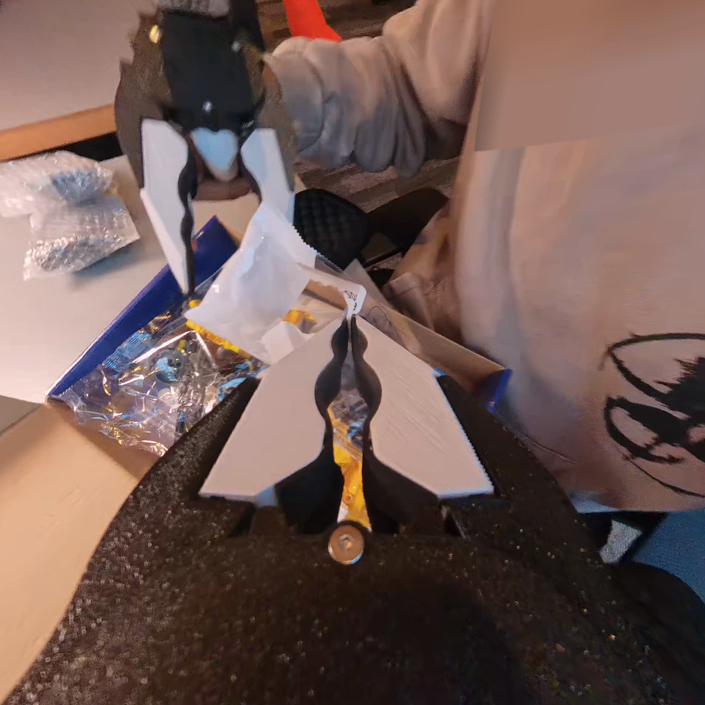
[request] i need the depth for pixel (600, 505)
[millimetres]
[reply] Pixel (600, 505) sits about 316 millimetres away.
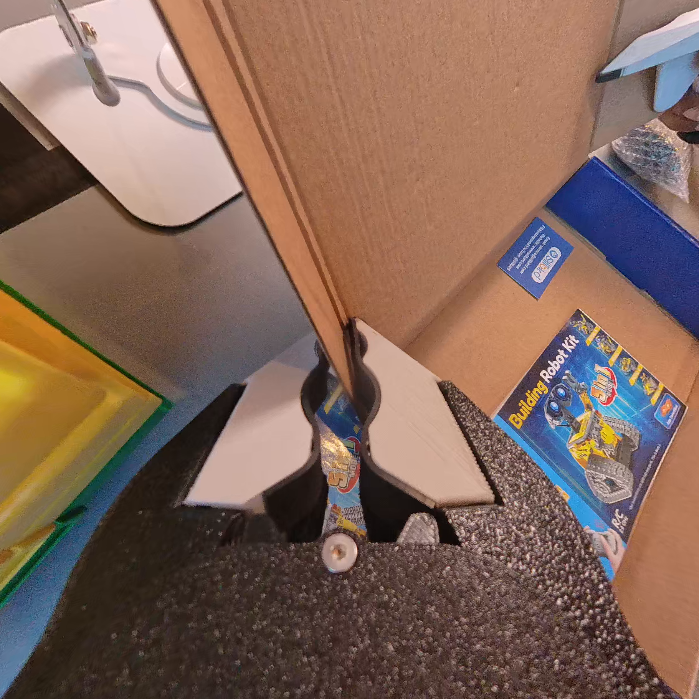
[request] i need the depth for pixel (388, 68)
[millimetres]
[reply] Pixel (388, 68) sits about 120 millimetres away.
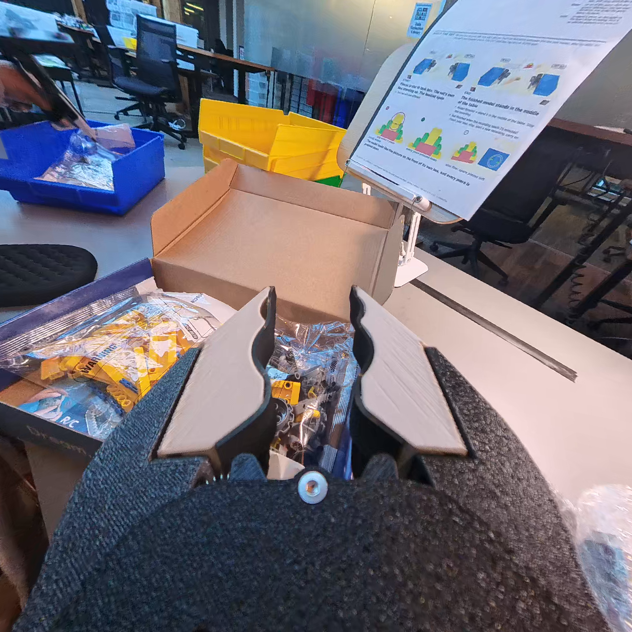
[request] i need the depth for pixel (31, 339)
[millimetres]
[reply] Pixel (31, 339) sits about 249 millimetres away.
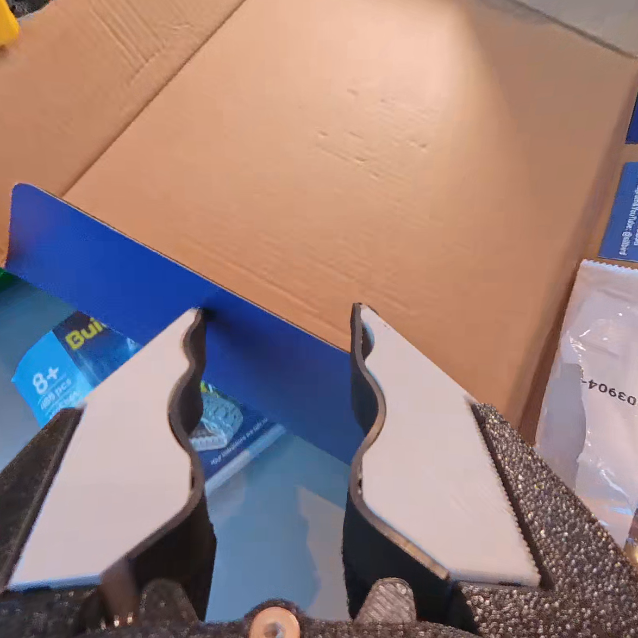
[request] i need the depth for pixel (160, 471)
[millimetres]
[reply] Pixel (160, 471) sits about 74 millimetres away.
